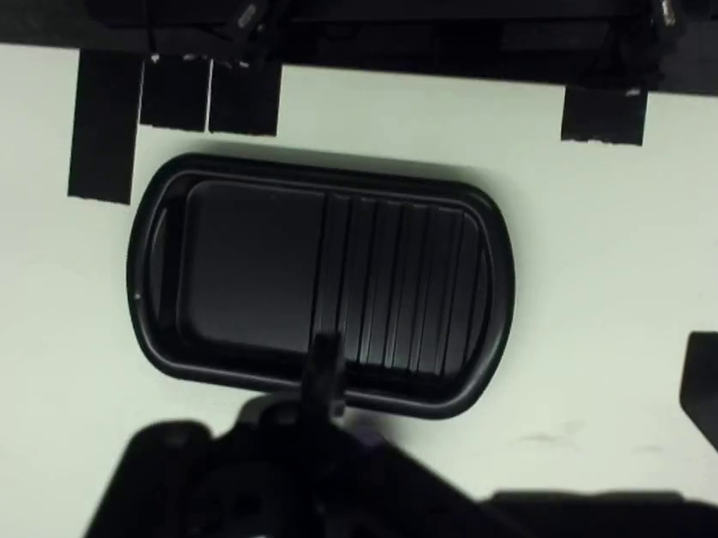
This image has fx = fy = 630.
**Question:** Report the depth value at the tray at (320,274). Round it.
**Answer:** 43 cm.

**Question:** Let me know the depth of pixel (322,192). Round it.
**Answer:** 43 cm.

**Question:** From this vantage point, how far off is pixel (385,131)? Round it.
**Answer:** 42 cm.

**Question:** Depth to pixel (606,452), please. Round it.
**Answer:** 40 cm.

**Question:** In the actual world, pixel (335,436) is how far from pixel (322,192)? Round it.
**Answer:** 33 cm.

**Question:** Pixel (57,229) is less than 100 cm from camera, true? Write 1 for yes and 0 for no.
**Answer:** 1

